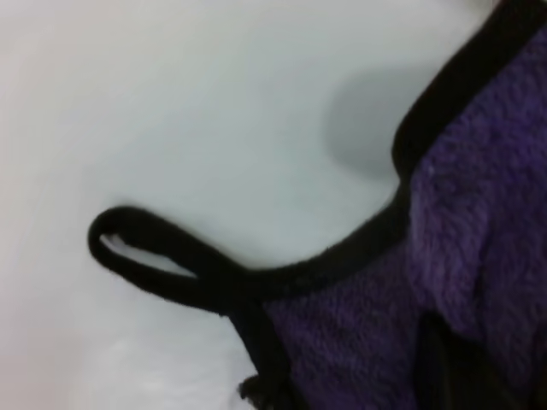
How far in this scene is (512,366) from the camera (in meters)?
0.12

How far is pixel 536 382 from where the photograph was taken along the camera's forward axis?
109 mm

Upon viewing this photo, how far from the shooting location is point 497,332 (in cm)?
12.2

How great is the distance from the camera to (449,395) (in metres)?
0.09

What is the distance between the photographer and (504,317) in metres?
0.13
